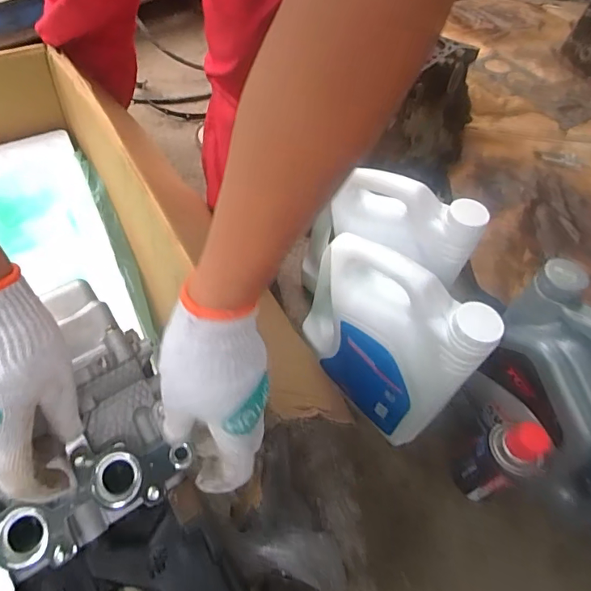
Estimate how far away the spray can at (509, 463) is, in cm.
57.6
